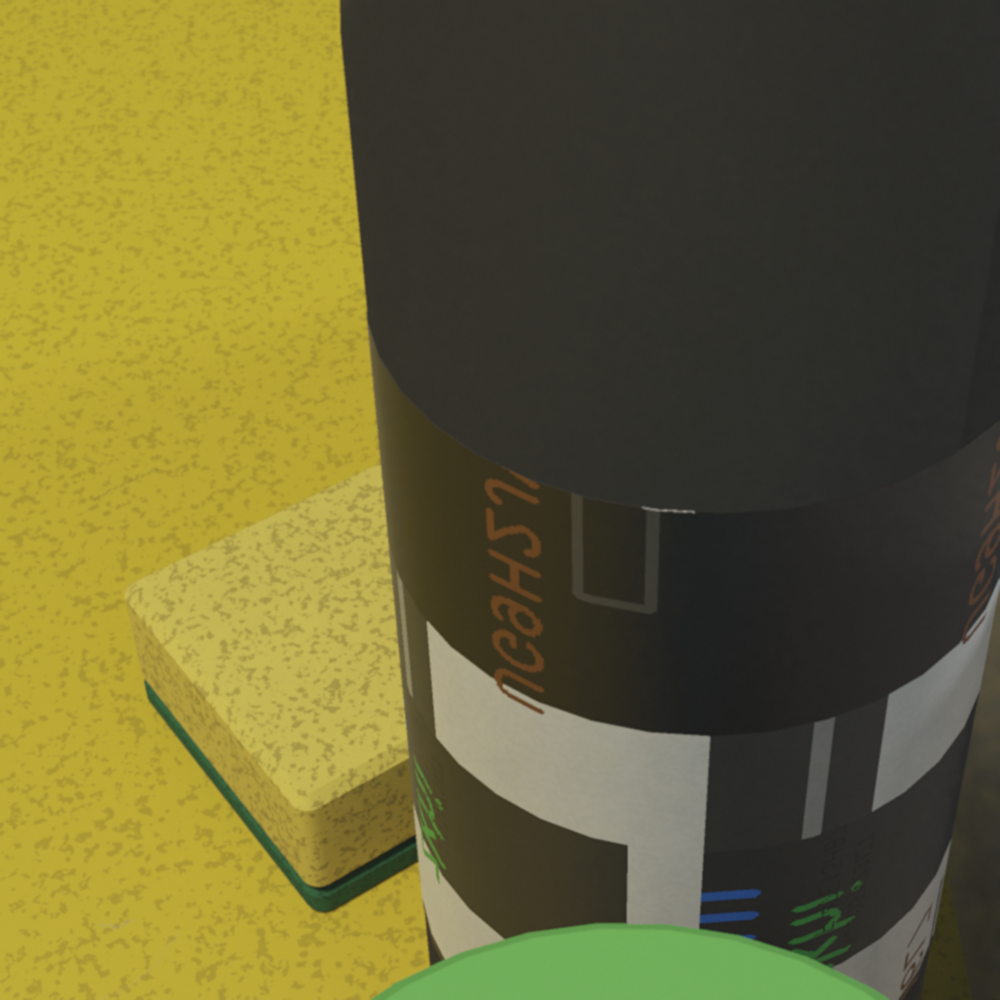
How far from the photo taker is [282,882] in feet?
1.180

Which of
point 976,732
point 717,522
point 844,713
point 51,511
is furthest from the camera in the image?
point 51,511

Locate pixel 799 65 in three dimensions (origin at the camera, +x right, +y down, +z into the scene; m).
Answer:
(0.026, -0.037, 0.178)

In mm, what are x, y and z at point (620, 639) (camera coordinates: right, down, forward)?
(13, 15, 222)

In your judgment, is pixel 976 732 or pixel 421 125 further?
pixel 976 732

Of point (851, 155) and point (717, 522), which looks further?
point (717, 522)

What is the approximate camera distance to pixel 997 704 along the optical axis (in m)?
0.314

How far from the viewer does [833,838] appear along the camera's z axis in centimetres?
24.8

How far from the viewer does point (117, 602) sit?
0.410m

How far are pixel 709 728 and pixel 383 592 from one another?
14.5 cm

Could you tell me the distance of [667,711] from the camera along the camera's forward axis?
22.8cm

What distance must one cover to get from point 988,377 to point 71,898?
0.210 metres

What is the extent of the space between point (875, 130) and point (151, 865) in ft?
0.741

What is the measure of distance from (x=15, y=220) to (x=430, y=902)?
26.7 cm

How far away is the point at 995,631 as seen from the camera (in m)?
0.314

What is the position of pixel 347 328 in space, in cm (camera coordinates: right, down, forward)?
(-3.4, -3.9, 47.0)

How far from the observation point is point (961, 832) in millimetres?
344

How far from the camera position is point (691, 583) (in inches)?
8.42

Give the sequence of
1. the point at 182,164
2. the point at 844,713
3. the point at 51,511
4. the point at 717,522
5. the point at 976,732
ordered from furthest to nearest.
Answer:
the point at 182,164, the point at 51,511, the point at 976,732, the point at 844,713, the point at 717,522

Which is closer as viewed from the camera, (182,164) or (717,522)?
(717,522)

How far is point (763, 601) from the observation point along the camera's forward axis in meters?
0.216

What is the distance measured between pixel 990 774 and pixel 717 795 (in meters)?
0.097

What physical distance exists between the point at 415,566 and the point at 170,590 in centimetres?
13.8
